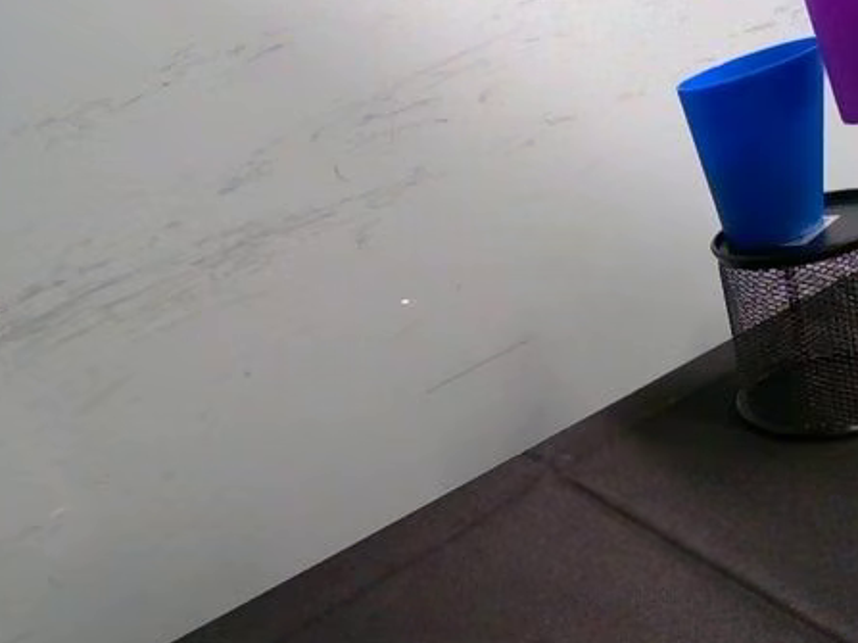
What's your best estimate of how long the blue cup seen at (755,108) is? Give it in m.

0.094 metres.

How much distance separates the camera from the blue cup seen at (755,108)? Give it in m.

0.330 metres.

